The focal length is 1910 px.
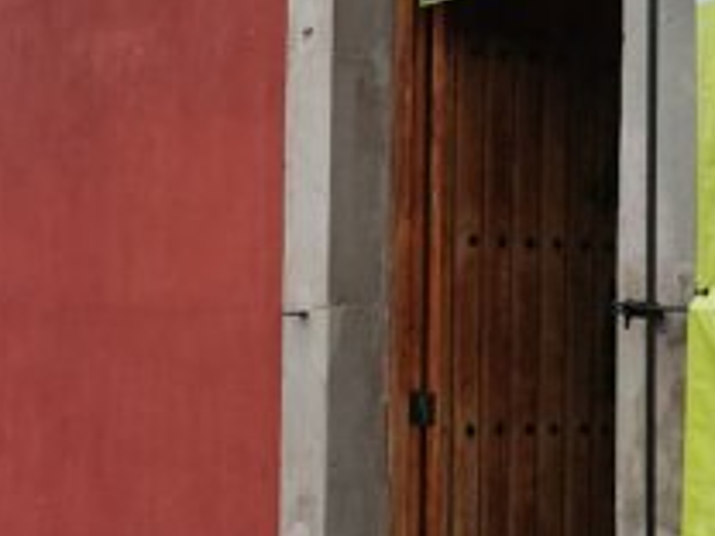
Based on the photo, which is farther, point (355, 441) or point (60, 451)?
point (60, 451)

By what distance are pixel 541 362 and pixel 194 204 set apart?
3.75ft

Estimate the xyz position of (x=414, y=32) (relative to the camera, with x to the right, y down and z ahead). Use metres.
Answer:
(0.15, -0.62, 5.06)

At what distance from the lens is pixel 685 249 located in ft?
12.5

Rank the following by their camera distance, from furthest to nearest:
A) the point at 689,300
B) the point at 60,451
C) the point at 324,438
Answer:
the point at 60,451 > the point at 324,438 > the point at 689,300

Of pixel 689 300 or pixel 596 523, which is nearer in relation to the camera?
pixel 689 300

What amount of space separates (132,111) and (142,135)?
12 cm

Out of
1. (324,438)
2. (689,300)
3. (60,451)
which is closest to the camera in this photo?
(689,300)

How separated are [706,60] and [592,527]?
6.43ft

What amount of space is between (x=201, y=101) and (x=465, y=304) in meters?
1.08

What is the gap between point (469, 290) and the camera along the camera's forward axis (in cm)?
506

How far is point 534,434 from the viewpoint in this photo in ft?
17.0

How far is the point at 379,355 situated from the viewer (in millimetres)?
4953

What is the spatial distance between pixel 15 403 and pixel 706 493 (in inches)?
143

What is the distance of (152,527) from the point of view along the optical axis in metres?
5.78

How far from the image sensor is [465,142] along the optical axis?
16.7 feet

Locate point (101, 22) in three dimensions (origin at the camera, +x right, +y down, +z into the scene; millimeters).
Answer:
(-830, -796, 6190)

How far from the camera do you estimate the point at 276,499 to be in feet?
16.9

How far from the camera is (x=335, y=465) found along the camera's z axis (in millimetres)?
4882

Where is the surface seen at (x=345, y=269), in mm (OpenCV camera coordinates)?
(-32, 5, 4912)

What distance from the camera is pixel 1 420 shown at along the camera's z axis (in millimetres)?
6853

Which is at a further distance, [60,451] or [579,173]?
[60,451]

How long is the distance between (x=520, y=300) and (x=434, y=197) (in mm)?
372
